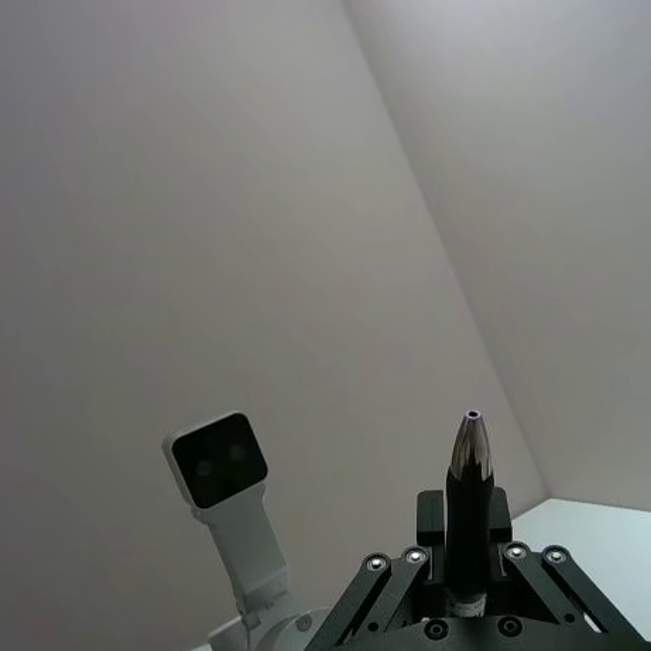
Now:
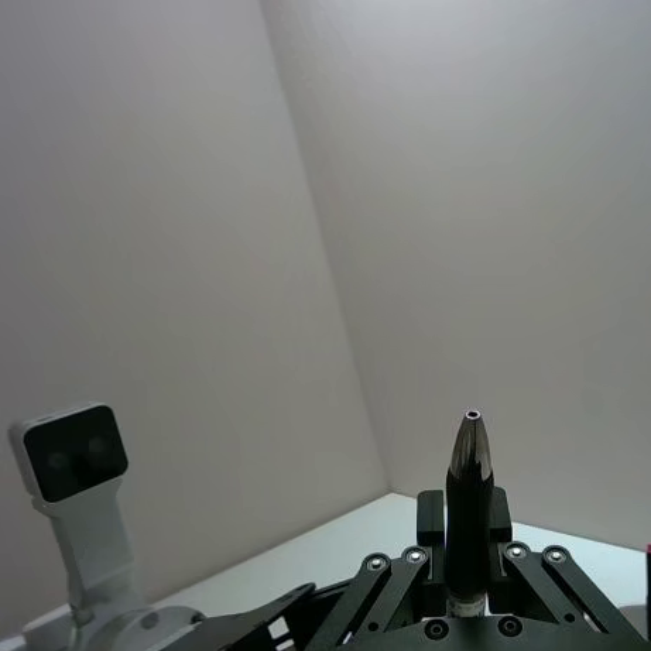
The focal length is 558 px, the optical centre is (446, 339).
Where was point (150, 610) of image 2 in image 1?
[304, 613]
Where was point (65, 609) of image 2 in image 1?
[239, 615]
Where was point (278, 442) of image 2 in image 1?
[430, 456]
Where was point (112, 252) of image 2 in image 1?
[257, 293]
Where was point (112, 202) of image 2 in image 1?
[252, 249]
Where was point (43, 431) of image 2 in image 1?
[188, 440]
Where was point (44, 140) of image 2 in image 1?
[192, 205]
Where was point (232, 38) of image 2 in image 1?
[334, 79]
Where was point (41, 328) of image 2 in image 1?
[209, 370]
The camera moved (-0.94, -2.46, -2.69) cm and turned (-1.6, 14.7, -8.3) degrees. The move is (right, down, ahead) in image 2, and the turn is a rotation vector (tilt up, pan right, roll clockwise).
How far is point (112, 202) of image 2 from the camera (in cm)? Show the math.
In image 1: (252, 249)
Lens distortion: small
Without the rotation = (252, 249) rotated by (1.6, -14.7, 8.3) degrees = (90, 177)
Disparity in y = 177 - 202 = -25 px
Pixels from centre = 177 - 339 = -162 px
Depth = (focal length * move down - pixels from centre * move ahead) / disparity = (558 * (-2.46) - (-162) * (-2.69)) / (-25) = (-1372.68 - 435.78) / (-25) = -1808.46 / (-25) = 72.3 cm
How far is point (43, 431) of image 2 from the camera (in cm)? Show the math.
In image 1: (188, 440)
Lens distortion: small
Without the rotation = (188, 440) rotated by (1.6, -14.7, 8.3) degrees = (-26, 384)
Disparity in x = -26 - 43 = -69 px
Pixels from centre = -26 - 446 = -472 px
Depth = (focal length * move right - pixels from centre * move ahead) / disparity = (558 * (-0.94) - (-472) * (-2.69)) / (-69) = (-524.52 - 1269.68) / (-69) = -1794.2 / (-69) = 26.0 cm
